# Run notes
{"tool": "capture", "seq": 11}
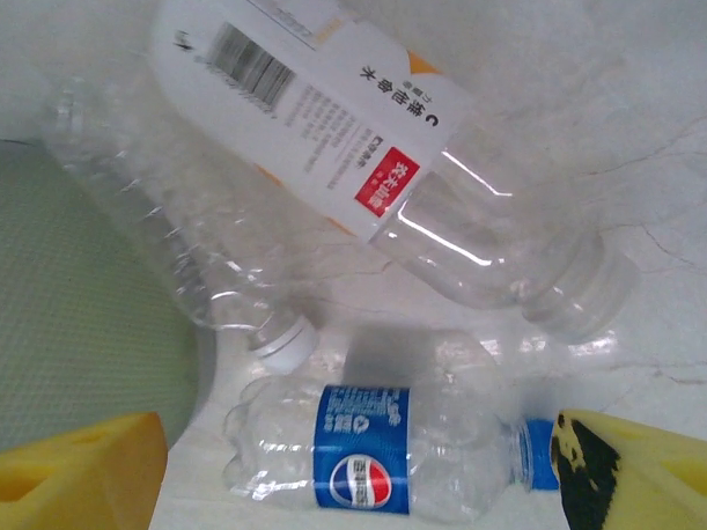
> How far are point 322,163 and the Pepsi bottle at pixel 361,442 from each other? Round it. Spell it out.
twelve centimetres
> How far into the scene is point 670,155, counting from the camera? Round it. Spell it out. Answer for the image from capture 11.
eighteen centimetres
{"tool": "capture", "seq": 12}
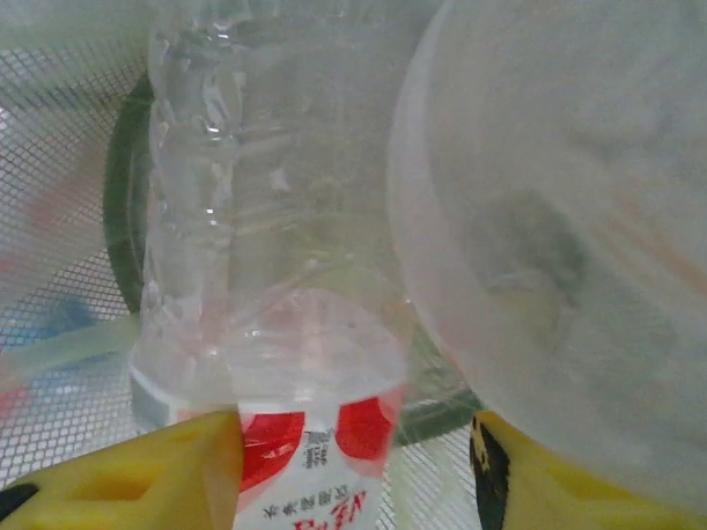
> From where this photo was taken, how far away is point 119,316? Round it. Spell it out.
twenty-four centimetres
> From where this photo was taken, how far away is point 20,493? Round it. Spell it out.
six centimetres
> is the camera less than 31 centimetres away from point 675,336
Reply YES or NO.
YES
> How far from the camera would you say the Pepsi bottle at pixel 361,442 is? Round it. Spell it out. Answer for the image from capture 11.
twenty centimetres
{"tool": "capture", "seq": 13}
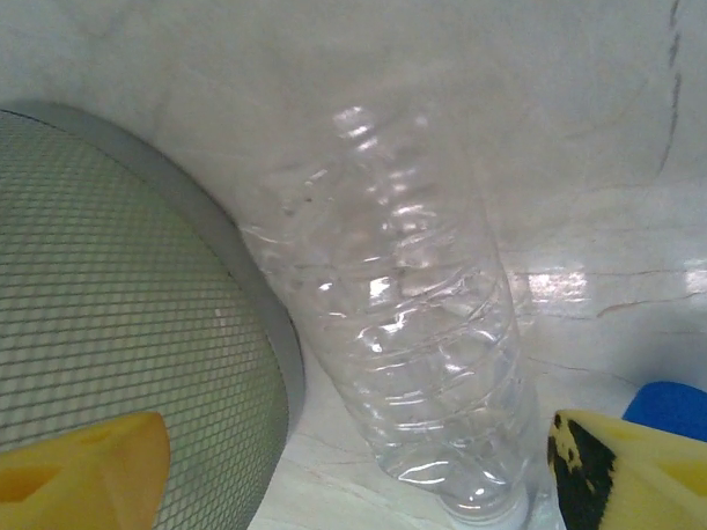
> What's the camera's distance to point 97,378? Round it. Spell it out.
twelve centimetres
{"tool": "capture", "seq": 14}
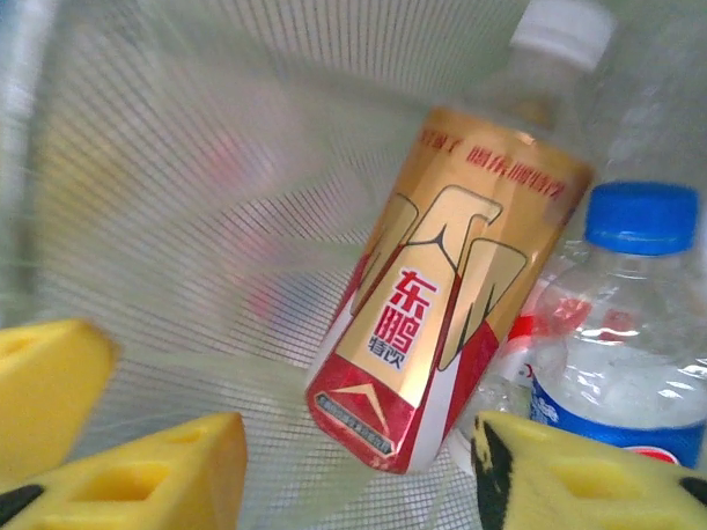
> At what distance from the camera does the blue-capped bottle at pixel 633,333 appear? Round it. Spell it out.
fifteen centimetres
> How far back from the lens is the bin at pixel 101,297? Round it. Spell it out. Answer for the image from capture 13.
twelve centimetres
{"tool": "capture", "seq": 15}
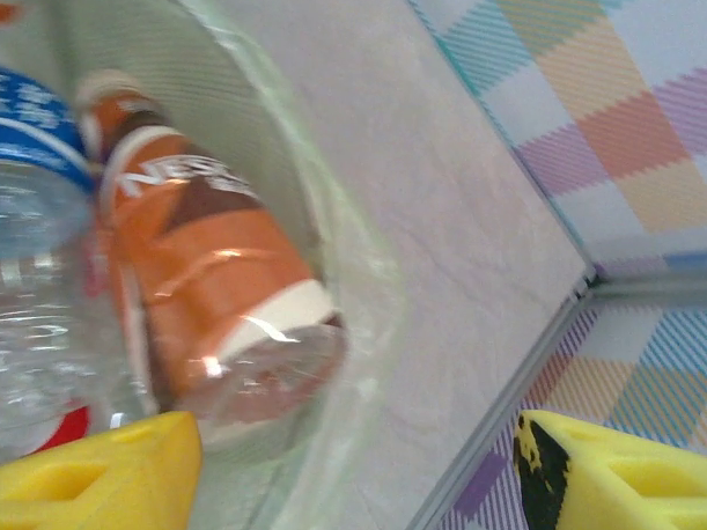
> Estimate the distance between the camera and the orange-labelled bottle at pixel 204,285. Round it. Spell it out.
twelve centimetres
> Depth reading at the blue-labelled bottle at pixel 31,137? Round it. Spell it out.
sixteen centimetres
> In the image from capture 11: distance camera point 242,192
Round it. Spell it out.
twenty-three centimetres
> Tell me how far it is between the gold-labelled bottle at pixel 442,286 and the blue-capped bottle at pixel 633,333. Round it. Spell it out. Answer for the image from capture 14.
six centimetres
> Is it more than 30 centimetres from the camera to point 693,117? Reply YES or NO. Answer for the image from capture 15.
YES
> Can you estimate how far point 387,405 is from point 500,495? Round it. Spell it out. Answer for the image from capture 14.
ten centimetres
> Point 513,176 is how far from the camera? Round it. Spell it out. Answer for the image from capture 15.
fifty-nine centimetres
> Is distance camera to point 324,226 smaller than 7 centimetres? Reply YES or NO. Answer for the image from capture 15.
NO
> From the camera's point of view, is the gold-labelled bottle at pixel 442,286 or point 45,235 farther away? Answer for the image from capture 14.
the gold-labelled bottle at pixel 442,286
